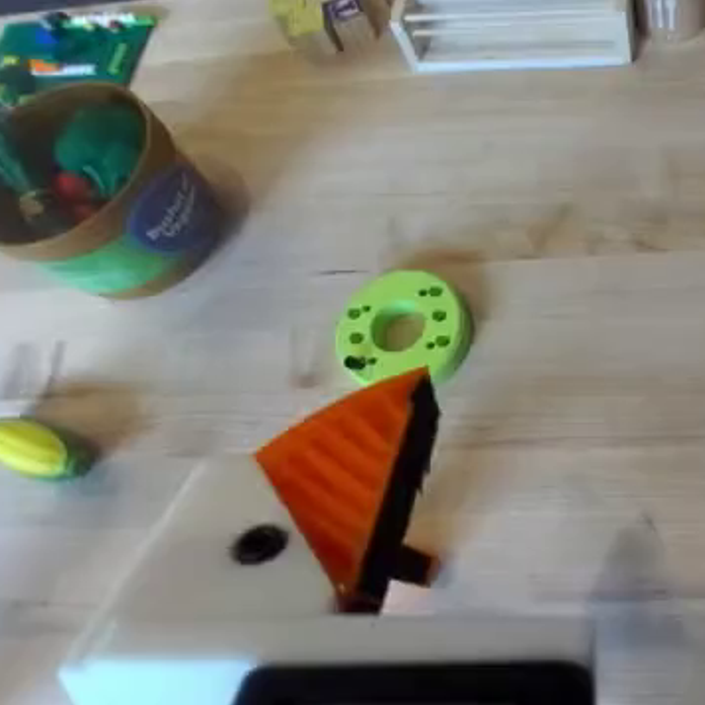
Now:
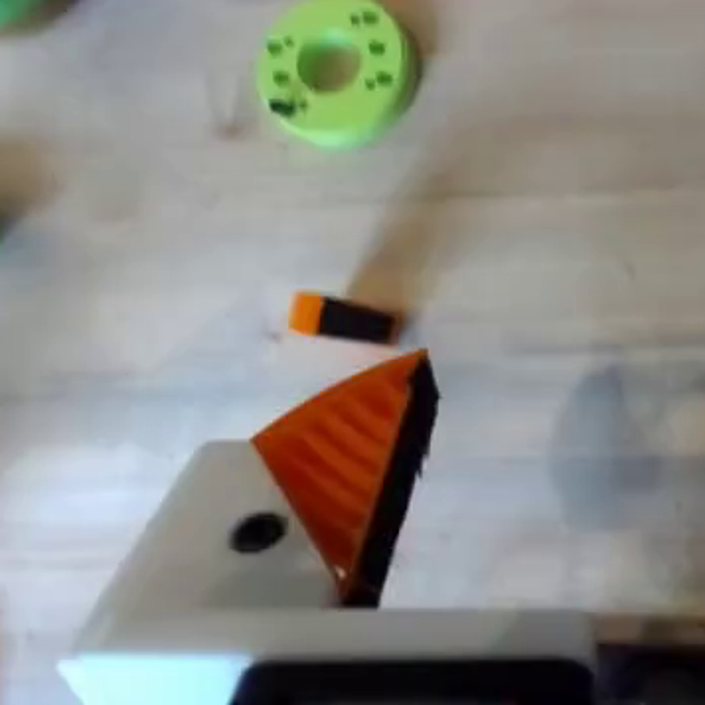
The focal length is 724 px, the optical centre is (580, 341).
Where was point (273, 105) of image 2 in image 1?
[347, 361]
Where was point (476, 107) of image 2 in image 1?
[518, 367]
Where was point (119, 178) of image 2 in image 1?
[203, 417]
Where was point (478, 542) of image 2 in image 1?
out of view
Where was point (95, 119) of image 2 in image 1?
[191, 366]
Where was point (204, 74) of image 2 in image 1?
[289, 332]
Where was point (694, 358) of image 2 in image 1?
out of view
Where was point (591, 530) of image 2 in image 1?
out of view
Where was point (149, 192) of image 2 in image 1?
[226, 430]
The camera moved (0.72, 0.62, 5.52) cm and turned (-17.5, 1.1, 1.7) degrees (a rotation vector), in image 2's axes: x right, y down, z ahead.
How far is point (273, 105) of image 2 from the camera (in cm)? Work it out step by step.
Match in image 1: (347, 361)
Lens distortion: small
With the camera's turn undone = (347, 361) rotated by (17.5, -1.1, -1.7) degrees = (320, 142)
Disparity in x = 320 - 273 = 47 px
Pixels from centre = 320 - 580 = -260 px
Depth = (focal length * move right - pixels from centre * move ahead) / disparity = (724 * 0.72 - (-260) * 5.52) / 47 = (521.28 - (-1435.2)) / 47 = 1956.48 / 47 = 41.6 cm
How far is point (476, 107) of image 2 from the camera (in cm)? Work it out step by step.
Match in image 1: (518, 367)
Lens distortion: small
With the camera's turn undone = (518, 367) rotated by (17.5, -1.1, -1.7) degrees = (499, 143)
Disparity in y = 143 - 107 = 36 px
Pixels from centre = 143 - 341 = -198 px
Depth = (focal length * move down - pixels from centre * move ahead) / disparity = (724 * 0.62 - (-198) * 5.52) / 36 = (448.88 - (-1092.96)) / 36 = 1541.84 / 36 = 42.8 cm
